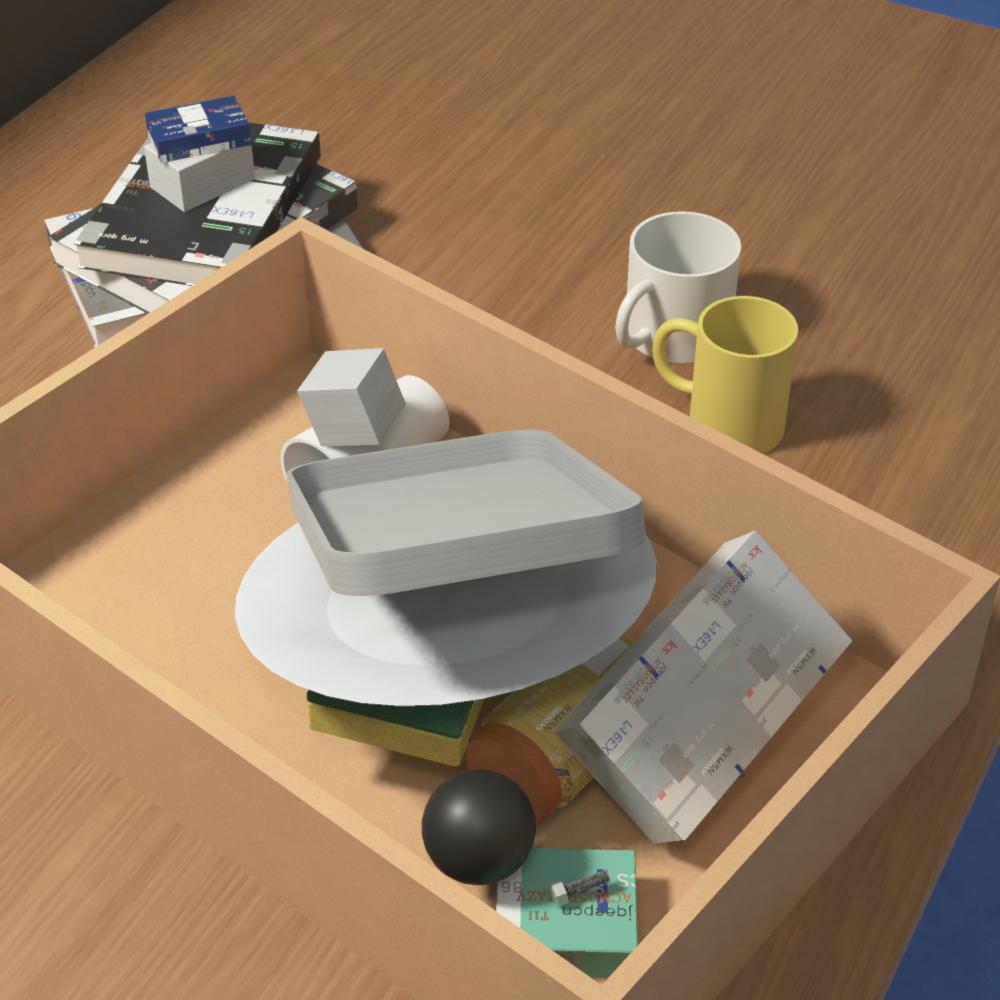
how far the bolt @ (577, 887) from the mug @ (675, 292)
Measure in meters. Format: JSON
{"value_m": 0.54}
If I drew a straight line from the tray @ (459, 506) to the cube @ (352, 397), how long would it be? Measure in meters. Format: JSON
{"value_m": 0.14}
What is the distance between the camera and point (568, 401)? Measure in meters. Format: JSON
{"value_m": 1.34}
